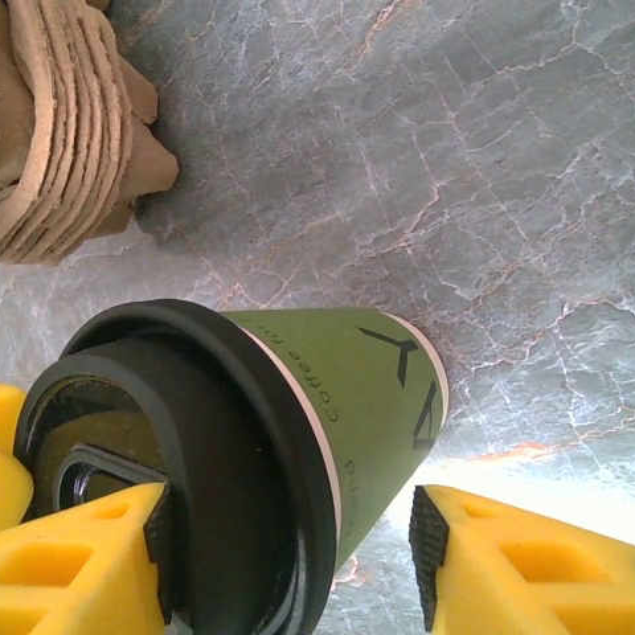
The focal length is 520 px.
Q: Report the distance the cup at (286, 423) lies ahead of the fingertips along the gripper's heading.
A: 0.4 inches
